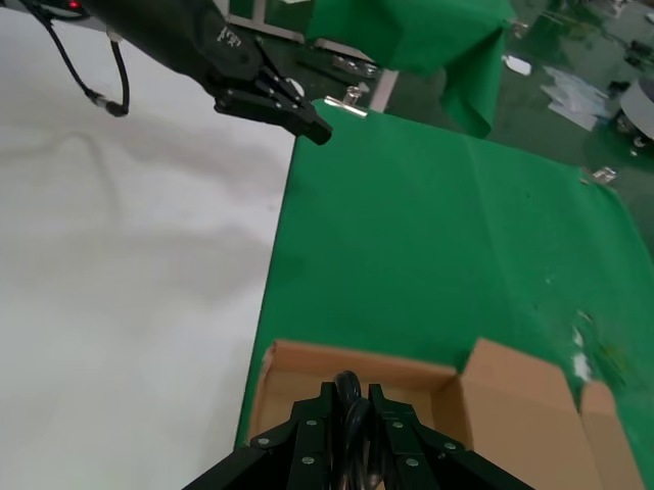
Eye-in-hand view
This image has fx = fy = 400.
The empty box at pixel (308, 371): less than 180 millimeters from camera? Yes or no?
No.
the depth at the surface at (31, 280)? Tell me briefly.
Around 374 millimeters.
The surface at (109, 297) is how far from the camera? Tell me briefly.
Approximately 385 millimeters.
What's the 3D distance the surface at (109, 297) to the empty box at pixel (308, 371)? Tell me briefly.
Straight line: 204 millimeters.
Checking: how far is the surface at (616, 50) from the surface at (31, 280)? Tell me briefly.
Just about 4295 millimeters.
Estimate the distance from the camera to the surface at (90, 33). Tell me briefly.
That's 621 millimeters.
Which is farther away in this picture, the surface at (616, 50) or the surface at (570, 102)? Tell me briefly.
The surface at (616, 50), by depth.
